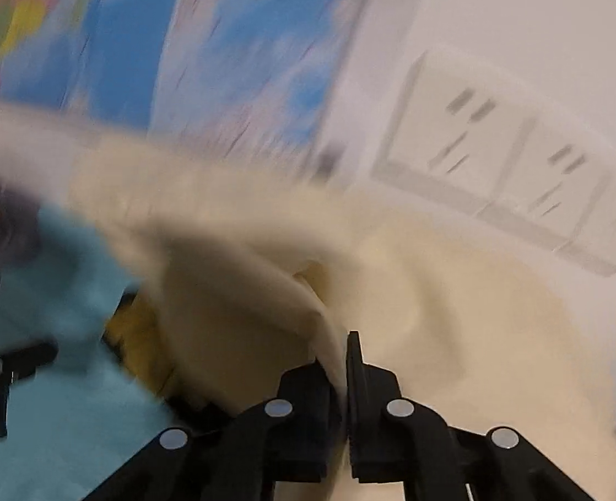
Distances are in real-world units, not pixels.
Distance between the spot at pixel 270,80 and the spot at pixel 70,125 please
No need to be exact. about 9 inches
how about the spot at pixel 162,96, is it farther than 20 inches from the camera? no
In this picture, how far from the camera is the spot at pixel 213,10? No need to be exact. about 8 inches
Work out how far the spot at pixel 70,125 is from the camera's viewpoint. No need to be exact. about 11 inches
